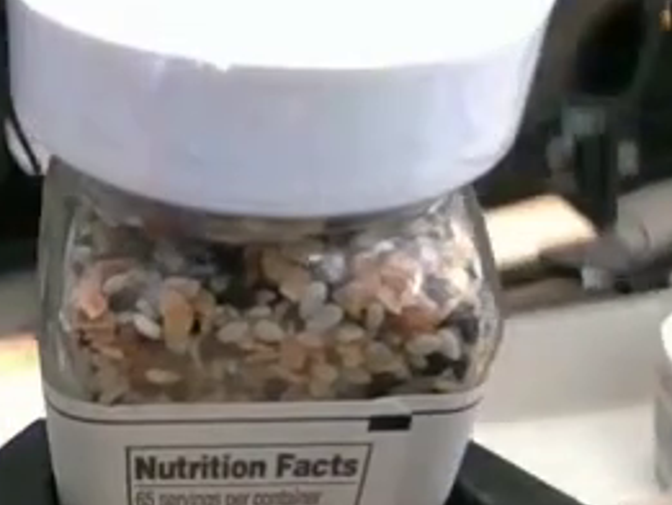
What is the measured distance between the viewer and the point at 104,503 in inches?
2.86

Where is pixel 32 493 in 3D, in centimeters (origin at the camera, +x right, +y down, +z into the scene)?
(-3.0, 2.4, 7.6)

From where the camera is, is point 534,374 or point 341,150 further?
point 534,374

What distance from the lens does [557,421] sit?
1.869ft

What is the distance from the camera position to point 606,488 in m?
0.52

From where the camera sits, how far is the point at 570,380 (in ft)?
1.84

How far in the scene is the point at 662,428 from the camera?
479 millimetres

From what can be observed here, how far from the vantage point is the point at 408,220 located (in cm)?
6.6

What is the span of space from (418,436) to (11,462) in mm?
42

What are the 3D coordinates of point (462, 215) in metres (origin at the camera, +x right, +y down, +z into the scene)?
(0.010, -0.003, 0.071)

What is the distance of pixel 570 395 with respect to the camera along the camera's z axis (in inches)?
22.25

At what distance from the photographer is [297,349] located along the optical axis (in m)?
0.07

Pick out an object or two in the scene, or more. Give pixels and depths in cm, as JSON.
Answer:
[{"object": "tray", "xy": [619, 403], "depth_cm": 56.7}, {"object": "jar", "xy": [274, 287], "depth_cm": 6.4}]

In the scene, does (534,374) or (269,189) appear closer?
(269,189)

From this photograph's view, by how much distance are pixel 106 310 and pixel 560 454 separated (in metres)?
0.52

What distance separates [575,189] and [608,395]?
194.7 centimetres

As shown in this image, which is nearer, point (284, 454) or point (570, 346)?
point (284, 454)
